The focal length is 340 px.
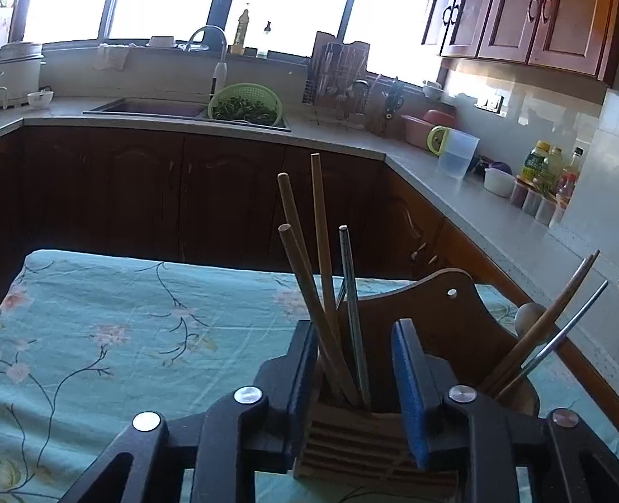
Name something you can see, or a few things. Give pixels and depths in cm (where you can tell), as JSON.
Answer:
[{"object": "metal chopstick", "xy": [353, 306]}, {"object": "floral tablecloth", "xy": [114, 334], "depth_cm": 31.1}, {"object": "wooden utensil holder", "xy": [372, 442], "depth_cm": 17.4}, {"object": "green colander", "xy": [244, 111], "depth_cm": 132.6}, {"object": "dish rack", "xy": [340, 83], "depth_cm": 145.2}]

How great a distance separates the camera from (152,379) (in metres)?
0.28

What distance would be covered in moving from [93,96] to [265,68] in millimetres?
927

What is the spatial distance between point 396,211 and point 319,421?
101.0cm

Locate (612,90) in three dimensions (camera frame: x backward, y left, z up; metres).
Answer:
(-0.590, -0.801, 0.442)

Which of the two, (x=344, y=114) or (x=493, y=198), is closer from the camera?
(x=493, y=198)

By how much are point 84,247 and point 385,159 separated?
1.25 metres

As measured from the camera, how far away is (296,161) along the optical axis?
1179mm

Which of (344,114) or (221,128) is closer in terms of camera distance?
(221,128)

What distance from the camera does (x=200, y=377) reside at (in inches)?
11.65

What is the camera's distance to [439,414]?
0.234ft

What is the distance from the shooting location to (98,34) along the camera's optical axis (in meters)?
1.34

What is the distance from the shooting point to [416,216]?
0.99m

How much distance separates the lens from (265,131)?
1.12m

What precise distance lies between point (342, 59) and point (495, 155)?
2.715 ft

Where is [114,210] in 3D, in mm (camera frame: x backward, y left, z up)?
(-1156, 742, 147)

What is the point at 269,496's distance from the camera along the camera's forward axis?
208 millimetres

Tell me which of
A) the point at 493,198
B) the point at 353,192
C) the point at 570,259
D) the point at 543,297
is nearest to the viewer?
the point at 543,297
